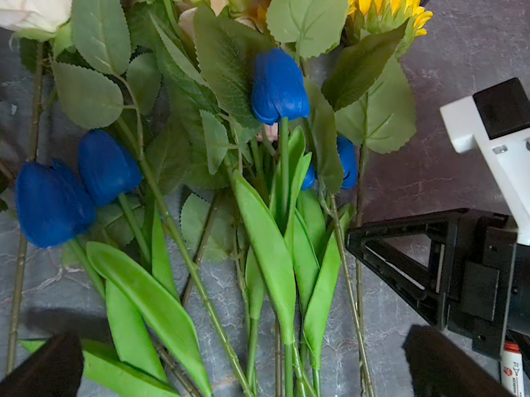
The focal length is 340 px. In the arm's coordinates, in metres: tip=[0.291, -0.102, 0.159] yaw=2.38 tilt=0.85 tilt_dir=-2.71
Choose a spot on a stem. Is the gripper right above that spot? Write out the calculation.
Stem: at (142, 161)
Going straight down, the gripper lands at: (167, 303)
Offset right in the picture ≈ -0.020 m
Offset up in the picture ≈ 0.079 m
Picture right, in the arm's axes = (cos(yaw), sin(yaw)) = (cos(2.38), sin(2.38)) = (-0.724, 0.690)
Picture up, in the arm's axes = (-sin(yaw), cos(yaw)) = (-0.690, -0.724)
Move = offset right × picture right + offset up × picture up = -0.020 × (-0.724, 0.690) + 0.079 × (-0.690, -0.724) = (-0.040, -0.071) m
Target = tip + move = (0.291, -0.102) + (-0.040, -0.071) = (0.251, -0.173) m
Length of the move = √((-0.040)² + (-0.071)²) = 0.081 m
Lined up (within 0.02 m)? 0.081 ≥ 0.02, so no
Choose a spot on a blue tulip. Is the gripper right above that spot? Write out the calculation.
Blue tulip: at (57, 211)
Going straight down, the gripper lands at: (167, 303)
Offset right in the picture ≈ -0.062 m
Offset up in the picture ≈ 0.045 m
Picture right, in the arm's axes = (cos(yaw), sin(yaw)) = (cos(2.38), sin(2.38)) = (-0.724, 0.690)
Picture up, in the arm's axes = (-sin(yaw), cos(yaw)) = (-0.690, -0.724)
Move = offset right × picture right + offset up × picture up = -0.062 × (-0.724, 0.690) + 0.045 × (-0.690, -0.724) = (0.014, -0.075) m
Target = tip + move = (0.291, -0.102) + (0.014, -0.075) = (0.305, -0.177) m
Length of the move = √(0.014² + (-0.075)²) = 0.076 m
Lined up (within 0.02 m)? 0.076 ≥ 0.02, so no
